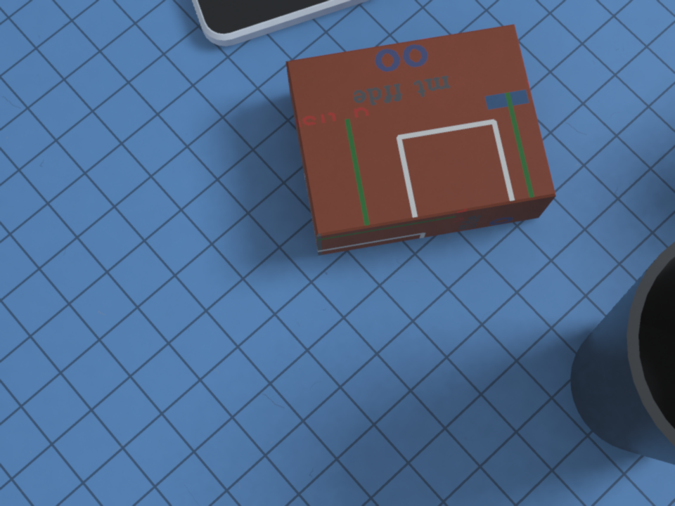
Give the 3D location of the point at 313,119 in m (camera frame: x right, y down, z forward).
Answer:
(-0.009, -0.048, 0.323)

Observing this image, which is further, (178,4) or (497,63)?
(178,4)

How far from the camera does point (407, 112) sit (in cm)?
32.3

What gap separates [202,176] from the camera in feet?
1.147

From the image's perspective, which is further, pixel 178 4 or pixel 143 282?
pixel 178 4

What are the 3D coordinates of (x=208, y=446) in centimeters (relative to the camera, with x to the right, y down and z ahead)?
(-4.7, 7.0, 32.6)

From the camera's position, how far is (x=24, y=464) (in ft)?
1.064

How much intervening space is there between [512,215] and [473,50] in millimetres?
62

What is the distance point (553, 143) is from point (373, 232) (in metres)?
0.086

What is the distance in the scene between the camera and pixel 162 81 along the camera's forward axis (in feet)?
1.177

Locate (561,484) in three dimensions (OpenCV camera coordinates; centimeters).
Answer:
(8.0, 8.3, 32.2)

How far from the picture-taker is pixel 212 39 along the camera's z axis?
1.174ft

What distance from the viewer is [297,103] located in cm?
32.4

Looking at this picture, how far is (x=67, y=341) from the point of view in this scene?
0.335 meters

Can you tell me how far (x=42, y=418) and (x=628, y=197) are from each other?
23.6 centimetres

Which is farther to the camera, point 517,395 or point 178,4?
point 178,4

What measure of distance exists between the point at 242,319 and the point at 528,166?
0.119 metres

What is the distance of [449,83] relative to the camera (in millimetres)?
326

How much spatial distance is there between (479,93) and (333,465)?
0.144 m

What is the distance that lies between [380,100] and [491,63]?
4.3cm

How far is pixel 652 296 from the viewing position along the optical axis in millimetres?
295
